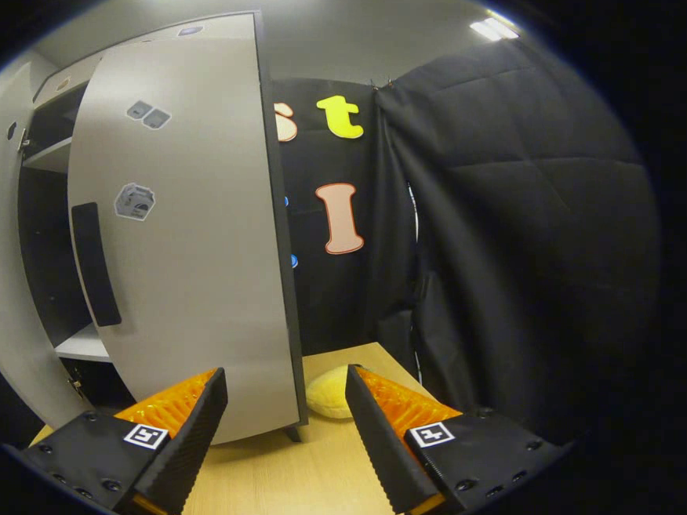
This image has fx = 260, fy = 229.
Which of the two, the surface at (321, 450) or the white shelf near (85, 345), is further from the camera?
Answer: surface at (321, 450)
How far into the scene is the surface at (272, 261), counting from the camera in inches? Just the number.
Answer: 10.6
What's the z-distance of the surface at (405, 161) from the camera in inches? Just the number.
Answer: 37.6
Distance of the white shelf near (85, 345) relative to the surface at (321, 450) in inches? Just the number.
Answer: 21.9
